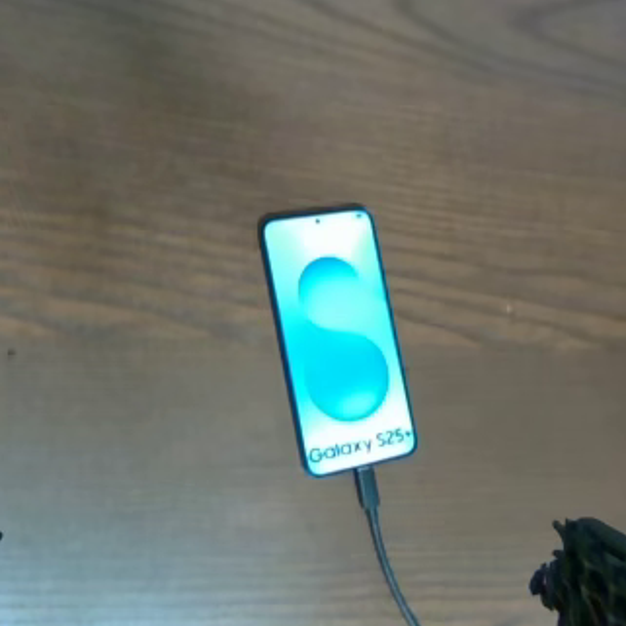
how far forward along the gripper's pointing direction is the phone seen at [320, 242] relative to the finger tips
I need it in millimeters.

305

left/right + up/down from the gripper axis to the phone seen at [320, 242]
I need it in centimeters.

right: 3.6 / down: 5.1

